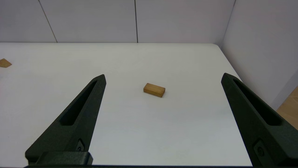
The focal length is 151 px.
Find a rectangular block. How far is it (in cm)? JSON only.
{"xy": [154, 89], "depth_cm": 43.7}
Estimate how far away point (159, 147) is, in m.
0.32
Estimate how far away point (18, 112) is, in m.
0.40
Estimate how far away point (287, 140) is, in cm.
6.8
